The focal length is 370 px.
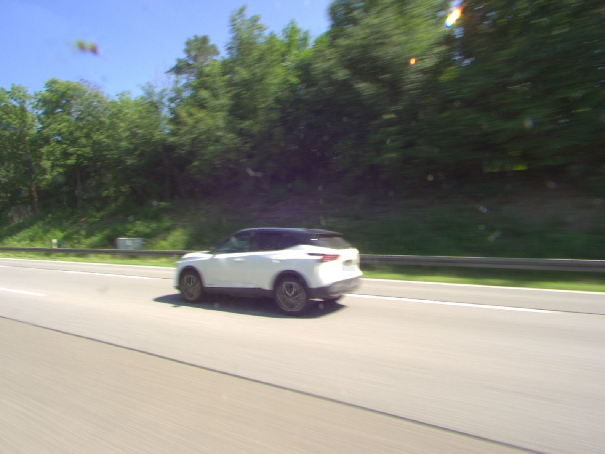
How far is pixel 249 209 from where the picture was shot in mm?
26091

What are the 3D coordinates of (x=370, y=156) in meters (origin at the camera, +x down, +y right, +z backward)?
(-3.77, 3.76, -21.05)

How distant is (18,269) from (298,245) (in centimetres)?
1558

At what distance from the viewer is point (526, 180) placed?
18.1m

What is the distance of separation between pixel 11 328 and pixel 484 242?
15.5 m

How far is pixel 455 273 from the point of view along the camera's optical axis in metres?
14.6

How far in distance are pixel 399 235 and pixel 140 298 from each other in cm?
1197

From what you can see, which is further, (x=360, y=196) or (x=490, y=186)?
(x=360, y=196)

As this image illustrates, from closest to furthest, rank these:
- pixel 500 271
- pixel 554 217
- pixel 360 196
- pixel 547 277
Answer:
pixel 547 277
pixel 500 271
pixel 554 217
pixel 360 196

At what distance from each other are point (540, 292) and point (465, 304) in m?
3.22

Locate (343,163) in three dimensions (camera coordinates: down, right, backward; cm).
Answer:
(-366, 243, -2266)

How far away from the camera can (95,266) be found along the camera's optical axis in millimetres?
17997

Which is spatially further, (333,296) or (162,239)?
(162,239)

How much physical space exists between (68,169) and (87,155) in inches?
269

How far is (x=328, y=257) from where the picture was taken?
6.61m

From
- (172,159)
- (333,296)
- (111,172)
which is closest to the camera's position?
(333,296)

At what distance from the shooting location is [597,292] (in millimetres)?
9906

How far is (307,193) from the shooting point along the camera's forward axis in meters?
25.0

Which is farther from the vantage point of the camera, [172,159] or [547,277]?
[172,159]

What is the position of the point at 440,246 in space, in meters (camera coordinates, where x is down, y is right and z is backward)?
(0.80, 5.93, -16.32)

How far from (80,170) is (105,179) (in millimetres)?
6916

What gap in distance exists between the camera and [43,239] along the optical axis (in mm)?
33313

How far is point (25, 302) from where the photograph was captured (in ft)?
27.0
